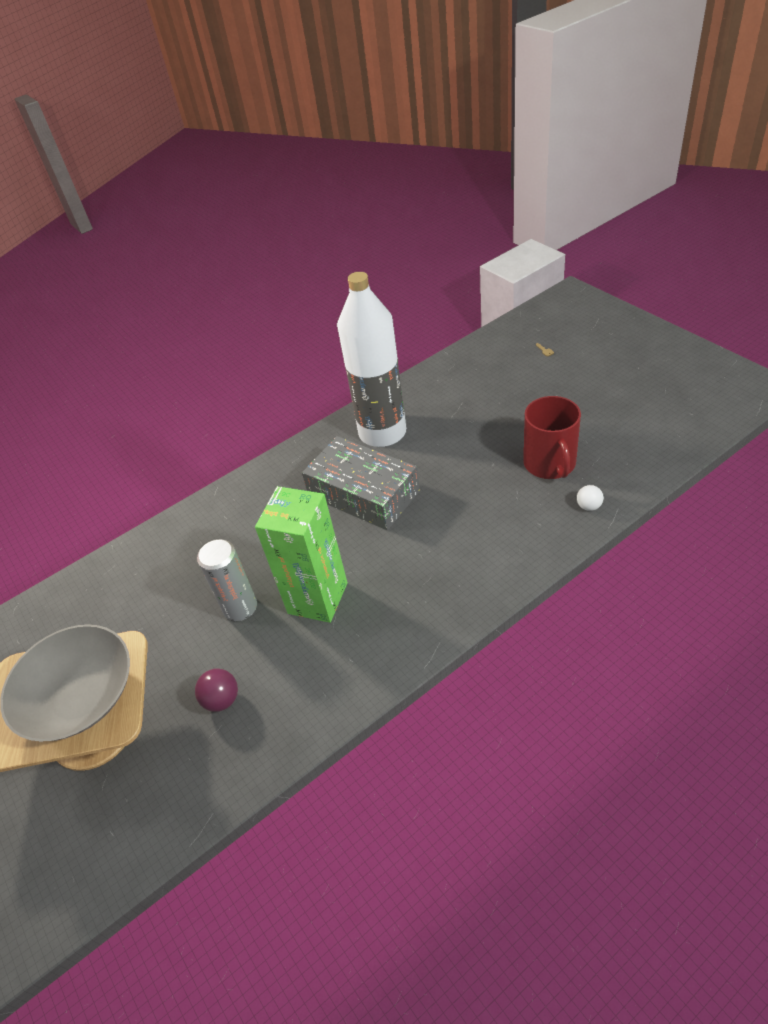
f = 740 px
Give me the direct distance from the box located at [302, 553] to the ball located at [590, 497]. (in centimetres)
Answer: 46 cm
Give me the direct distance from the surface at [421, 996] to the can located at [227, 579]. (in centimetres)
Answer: 100 cm
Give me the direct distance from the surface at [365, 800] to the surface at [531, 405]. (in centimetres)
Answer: 104 cm
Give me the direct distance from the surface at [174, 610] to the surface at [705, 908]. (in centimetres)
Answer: 122 cm
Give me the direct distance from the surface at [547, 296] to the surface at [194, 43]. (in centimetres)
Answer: 384 cm
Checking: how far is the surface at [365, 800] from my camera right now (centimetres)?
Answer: 173 cm
